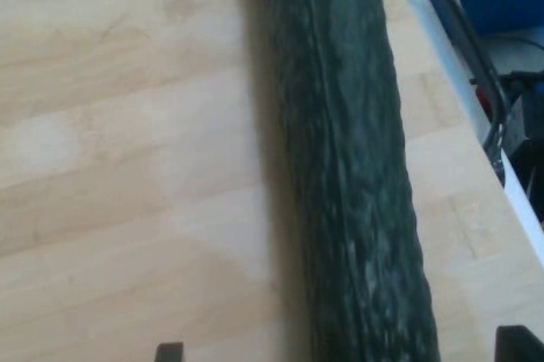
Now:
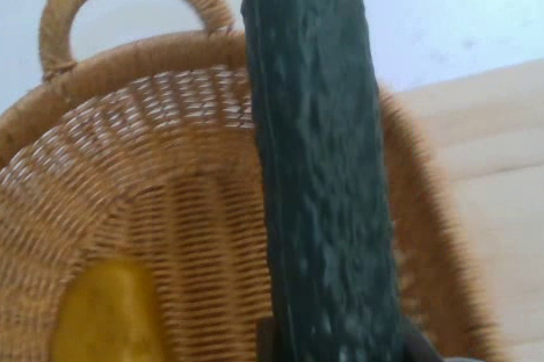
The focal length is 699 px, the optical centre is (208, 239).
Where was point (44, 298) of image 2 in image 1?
out of view
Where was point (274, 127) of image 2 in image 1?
moved
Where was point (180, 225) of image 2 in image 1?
out of view
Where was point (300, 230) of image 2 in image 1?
moved
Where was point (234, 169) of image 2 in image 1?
out of view
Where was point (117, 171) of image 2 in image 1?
out of view
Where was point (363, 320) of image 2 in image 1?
moved
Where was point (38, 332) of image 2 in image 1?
out of view
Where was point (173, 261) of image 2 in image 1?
out of view
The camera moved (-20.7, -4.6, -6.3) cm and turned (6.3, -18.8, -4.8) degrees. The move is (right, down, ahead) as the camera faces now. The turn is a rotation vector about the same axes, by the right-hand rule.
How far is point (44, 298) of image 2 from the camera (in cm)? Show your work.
Match in image 1: out of view, so can't triangulate
Depth by eye ≈ 37.8 cm
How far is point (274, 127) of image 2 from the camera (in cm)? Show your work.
Match in image 1: it moved, so can't triangulate
Depth by eye ≈ 14.6 cm
